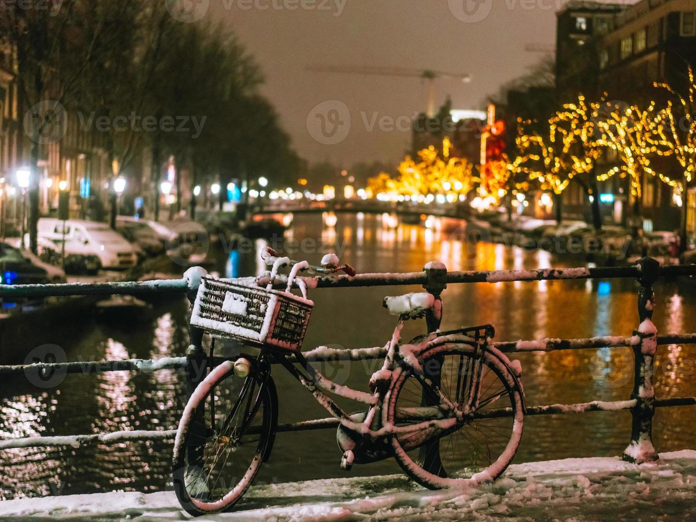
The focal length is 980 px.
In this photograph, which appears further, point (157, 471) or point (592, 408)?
point (157, 471)

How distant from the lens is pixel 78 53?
31201mm

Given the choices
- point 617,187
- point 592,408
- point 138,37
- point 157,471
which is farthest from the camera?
point 617,187

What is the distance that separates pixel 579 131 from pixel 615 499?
46.3 metres

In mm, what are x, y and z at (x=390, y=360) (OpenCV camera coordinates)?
(212, 501, 4923)

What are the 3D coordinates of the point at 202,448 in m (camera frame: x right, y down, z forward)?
(-0.72, 0.92, 4.83)

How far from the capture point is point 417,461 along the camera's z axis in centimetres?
557

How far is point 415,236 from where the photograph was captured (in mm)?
68803

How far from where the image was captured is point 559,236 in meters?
52.3

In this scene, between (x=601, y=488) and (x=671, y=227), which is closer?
(x=601, y=488)

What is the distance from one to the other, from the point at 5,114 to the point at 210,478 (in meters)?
44.8

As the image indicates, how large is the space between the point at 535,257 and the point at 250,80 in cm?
2381

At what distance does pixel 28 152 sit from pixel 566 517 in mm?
44956

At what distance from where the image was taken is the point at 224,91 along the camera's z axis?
5510cm

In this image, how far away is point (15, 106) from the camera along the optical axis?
4748 centimetres

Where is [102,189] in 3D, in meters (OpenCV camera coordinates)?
(-14.66, -4.25, 58.58)

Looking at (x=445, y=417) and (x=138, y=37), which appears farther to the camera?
(x=138, y=37)

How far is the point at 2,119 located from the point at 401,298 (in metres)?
44.3

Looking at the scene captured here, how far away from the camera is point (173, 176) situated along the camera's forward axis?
73.1 metres

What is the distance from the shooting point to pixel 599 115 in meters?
49.4

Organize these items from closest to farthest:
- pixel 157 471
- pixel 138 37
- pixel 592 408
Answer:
1. pixel 592 408
2. pixel 157 471
3. pixel 138 37

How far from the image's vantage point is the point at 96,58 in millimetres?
30893

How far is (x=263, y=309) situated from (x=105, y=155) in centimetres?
5261
